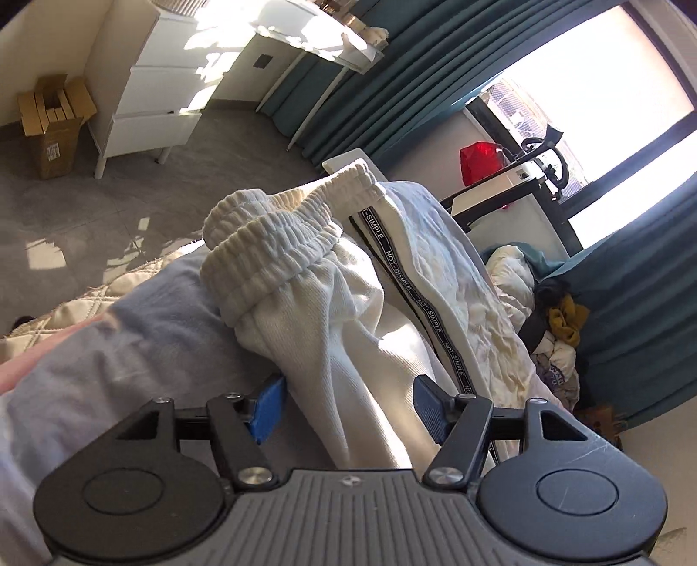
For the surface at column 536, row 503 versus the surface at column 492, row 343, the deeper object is the surface at column 492, row 343.
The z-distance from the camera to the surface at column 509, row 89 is 1.39 m.
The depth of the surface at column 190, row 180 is 1.17 m.
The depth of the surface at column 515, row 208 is 1.54 m.
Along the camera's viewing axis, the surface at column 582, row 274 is 1.36 m out.
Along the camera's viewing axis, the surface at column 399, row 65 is 1.41 m out.
